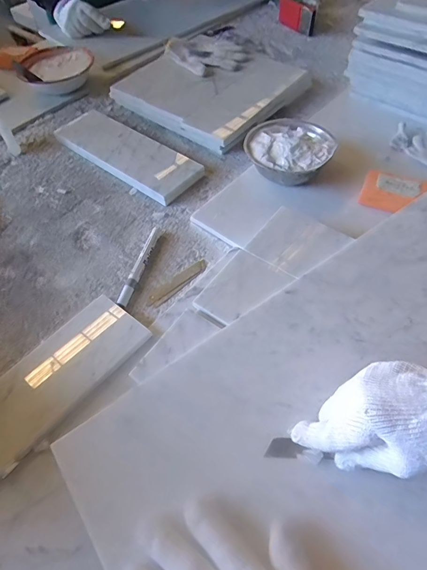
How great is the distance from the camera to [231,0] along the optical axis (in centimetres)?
111.2

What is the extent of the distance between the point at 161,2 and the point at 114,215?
839 mm

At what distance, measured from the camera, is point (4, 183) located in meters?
0.668

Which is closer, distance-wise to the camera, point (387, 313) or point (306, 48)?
point (387, 313)

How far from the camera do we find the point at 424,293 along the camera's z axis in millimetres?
434

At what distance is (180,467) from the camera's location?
33.1 cm

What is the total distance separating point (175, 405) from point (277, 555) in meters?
0.148

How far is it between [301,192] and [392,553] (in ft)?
1.586

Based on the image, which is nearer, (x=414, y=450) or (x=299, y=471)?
(x=414, y=450)

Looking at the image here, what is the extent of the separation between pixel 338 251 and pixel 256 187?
0.203m

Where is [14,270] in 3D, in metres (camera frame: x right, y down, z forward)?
(-0.295, -0.022, 0.557)

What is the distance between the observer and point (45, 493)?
0.376 metres

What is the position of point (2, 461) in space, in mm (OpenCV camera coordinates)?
(-220, 183, 391)

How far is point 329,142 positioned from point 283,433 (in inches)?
18.60

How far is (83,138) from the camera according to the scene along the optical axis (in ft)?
2.292

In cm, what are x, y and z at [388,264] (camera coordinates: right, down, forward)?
(21.5, -2.5, 46.2)

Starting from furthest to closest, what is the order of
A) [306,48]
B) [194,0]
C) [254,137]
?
[194,0], [306,48], [254,137]

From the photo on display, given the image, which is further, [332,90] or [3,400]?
[332,90]

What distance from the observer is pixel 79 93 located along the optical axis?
2.680 ft

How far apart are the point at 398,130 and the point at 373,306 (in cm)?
42.5

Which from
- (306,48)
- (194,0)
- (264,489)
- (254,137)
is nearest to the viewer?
(264,489)

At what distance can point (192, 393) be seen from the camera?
1.231 feet

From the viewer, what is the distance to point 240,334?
41.1cm
